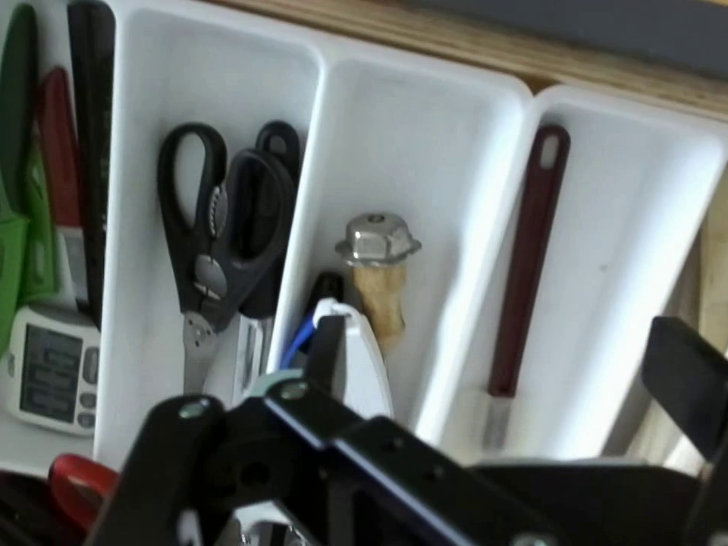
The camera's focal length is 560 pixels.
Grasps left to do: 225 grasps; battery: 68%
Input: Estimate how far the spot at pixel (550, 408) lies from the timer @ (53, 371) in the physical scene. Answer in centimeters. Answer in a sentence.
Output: The actual distance between the timer @ (53, 371) and the spot at pixel (550, 408) is close to 31.3 cm.
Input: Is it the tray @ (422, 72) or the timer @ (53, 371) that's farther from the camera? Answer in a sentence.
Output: Looking at the tray @ (422, 72) and the timer @ (53, 371), the one further back is the timer.
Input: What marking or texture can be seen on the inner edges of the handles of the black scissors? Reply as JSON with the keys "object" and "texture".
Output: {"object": "black scissors", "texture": "ridged metal teeth"}
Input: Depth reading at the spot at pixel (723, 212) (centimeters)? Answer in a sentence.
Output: The spot at pixel (723, 212) lies at roughly 28.0 cm from the camera.
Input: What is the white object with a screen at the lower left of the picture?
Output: A digital kitchen timer
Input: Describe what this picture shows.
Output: A gripper is reaching over a drawer with white compartments that hold kitchen items such as scissors, knives and a digital timer.
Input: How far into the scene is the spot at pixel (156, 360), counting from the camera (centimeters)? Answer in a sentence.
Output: The camera's distance to the spot at pixel (156, 360) comes out to 35.1 cm.
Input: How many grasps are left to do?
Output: 225 grasps
